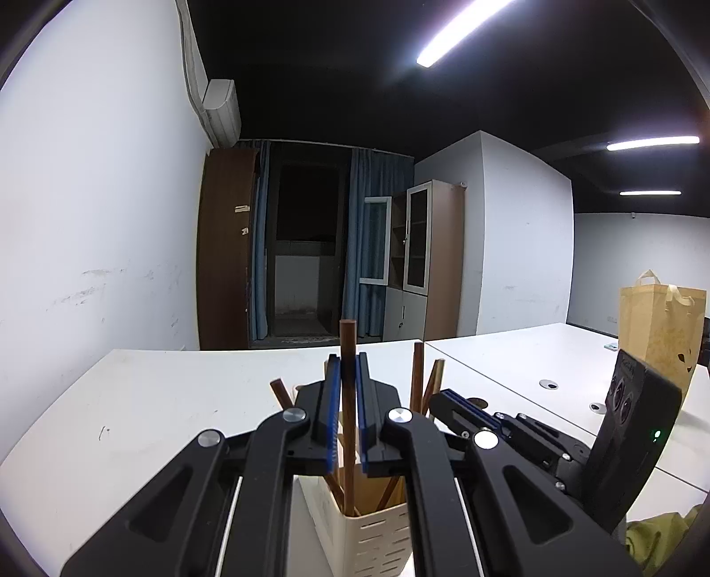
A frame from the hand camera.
Between the surface at <473, 198> and the surface at <228, 97>, what's closest to the camera? Reply in plain English.
Out of the surface at <473, 198> and the surface at <228, 97>, closest to the camera is the surface at <228, 97>.
Between the surface at <468, 282> and the surface at <273, 159>, what's closest to the camera? Reply in plain English.
Out of the surface at <468, 282> and the surface at <273, 159>, closest to the camera is the surface at <468, 282>.
Between the surface at <223, 297> and the surface at <333, 261>, what's closest to the camera? Reply in plain English.
Out of the surface at <223, 297> and the surface at <333, 261>, closest to the camera is the surface at <223, 297>.
